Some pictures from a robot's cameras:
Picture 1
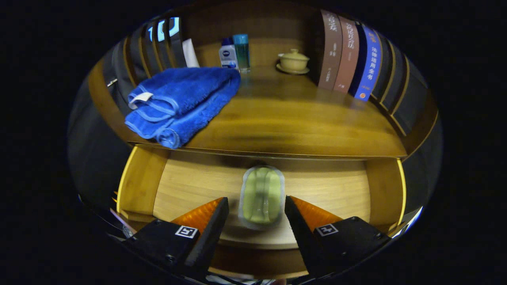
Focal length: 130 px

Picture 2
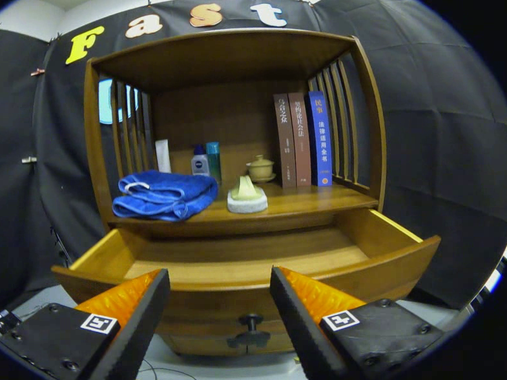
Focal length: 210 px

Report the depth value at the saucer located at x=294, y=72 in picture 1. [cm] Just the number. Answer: 25.8
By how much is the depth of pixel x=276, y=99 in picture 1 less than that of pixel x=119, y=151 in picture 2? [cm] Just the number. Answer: 20.1
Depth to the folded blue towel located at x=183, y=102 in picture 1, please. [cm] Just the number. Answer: 13.1
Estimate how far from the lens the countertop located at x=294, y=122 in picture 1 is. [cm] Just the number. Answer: 16.3
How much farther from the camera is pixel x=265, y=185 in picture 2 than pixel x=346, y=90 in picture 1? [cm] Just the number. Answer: 35.4
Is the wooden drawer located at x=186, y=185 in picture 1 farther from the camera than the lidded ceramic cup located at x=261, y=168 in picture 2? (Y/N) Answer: N
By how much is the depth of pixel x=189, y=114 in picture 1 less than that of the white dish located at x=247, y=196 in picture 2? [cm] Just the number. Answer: 22.3
